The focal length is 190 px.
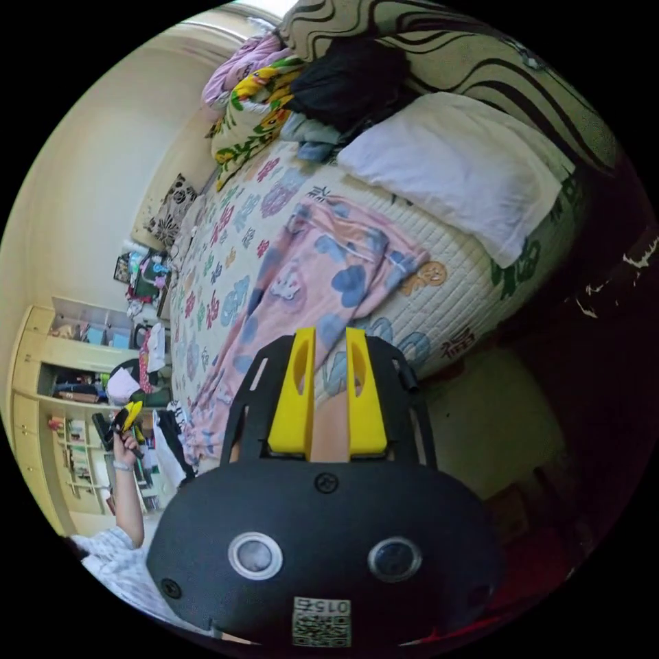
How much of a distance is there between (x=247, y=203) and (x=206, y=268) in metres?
0.361

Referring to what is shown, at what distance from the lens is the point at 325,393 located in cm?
30.2

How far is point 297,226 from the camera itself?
1.286 ft

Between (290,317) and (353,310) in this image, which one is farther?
(290,317)

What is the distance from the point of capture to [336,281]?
31.5 cm

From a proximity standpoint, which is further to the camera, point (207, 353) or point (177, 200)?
point (177, 200)

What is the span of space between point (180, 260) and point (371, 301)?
1.862m

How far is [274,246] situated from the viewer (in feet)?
1.312

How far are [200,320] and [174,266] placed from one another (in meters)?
1.282

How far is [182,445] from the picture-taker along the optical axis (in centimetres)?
65.9

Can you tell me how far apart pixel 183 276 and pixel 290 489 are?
5.363 ft

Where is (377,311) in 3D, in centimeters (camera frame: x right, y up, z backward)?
(7.1, 3.1, -26.9)

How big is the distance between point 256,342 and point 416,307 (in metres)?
0.340

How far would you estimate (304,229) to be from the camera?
0.382 m

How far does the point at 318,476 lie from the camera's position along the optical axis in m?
0.046

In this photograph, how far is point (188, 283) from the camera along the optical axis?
1.001m

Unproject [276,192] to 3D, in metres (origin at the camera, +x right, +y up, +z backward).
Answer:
(-0.160, 0.446, -0.511)

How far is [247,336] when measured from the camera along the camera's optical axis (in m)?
0.447

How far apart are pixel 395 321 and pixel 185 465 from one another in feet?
3.369

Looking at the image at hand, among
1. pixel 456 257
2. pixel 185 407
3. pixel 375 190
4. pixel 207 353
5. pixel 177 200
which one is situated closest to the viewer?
pixel 456 257

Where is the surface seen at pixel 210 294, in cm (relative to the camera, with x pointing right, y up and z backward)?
(-45.9, 15.4, -67.4)

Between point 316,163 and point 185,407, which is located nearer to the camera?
point 316,163

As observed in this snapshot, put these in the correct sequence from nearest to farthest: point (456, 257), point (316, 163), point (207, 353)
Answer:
point (456, 257)
point (316, 163)
point (207, 353)
